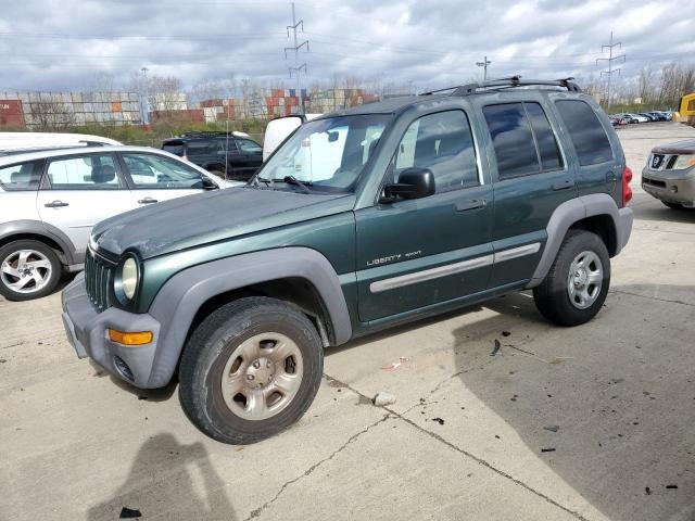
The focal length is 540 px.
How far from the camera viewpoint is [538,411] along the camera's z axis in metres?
3.34

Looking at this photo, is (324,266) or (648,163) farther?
(648,163)

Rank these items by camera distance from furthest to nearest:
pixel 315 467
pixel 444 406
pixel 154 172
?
1. pixel 154 172
2. pixel 444 406
3. pixel 315 467

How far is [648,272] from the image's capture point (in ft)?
20.1

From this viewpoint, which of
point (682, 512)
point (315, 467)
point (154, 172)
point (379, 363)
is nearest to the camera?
point (682, 512)

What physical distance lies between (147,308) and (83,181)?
164 inches

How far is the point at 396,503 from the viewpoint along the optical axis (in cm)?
261

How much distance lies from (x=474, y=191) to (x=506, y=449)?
1728 mm

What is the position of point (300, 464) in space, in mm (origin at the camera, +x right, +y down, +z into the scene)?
(-257, 1107, 2959)

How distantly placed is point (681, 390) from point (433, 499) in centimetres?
198

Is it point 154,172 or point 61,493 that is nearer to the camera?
point 61,493

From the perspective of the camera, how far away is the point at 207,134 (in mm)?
15641

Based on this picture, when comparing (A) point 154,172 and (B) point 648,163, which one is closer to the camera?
(A) point 154,172

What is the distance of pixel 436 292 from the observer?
3.76 metres

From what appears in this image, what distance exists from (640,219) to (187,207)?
821 cm

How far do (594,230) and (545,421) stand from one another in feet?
7.19

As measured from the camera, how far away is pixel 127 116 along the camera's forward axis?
51094 mm

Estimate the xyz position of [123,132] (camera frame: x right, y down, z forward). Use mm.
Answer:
(-16607, -9449, 40312)

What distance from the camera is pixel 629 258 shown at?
6.80 m

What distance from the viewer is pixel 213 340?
9.52ft

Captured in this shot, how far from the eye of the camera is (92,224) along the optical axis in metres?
6.19

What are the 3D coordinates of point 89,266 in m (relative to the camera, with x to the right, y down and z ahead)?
(-1.72, 0.04, 3.62)

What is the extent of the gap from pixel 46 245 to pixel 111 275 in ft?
11.9
